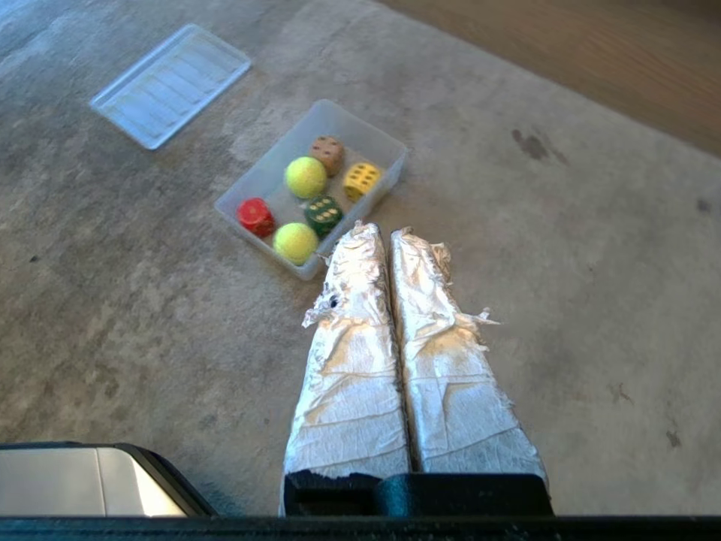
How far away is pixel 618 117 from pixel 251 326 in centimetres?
74.0

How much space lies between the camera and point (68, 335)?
0.718 m

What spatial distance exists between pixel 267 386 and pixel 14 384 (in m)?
0.382

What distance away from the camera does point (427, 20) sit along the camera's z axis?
985 mm

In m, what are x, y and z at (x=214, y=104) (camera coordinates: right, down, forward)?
(-0.279, -0.312, 0.896)

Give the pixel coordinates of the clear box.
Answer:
[262, 181]

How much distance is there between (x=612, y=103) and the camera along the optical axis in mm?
895

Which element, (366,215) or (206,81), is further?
(206,81)

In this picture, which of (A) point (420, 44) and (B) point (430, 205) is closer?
(B) point (430, 205)

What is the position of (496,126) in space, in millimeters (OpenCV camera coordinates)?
(239, -257, 869)

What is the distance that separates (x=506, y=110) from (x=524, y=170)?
13.1cm

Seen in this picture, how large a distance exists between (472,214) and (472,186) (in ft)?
0.178

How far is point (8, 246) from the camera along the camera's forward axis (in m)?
0.779

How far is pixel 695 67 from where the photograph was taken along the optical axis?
3.053ft

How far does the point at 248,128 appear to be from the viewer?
872 mm

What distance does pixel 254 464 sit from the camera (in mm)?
643

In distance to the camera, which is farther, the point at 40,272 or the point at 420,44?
the point at 420,44

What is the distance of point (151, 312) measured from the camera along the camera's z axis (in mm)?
731
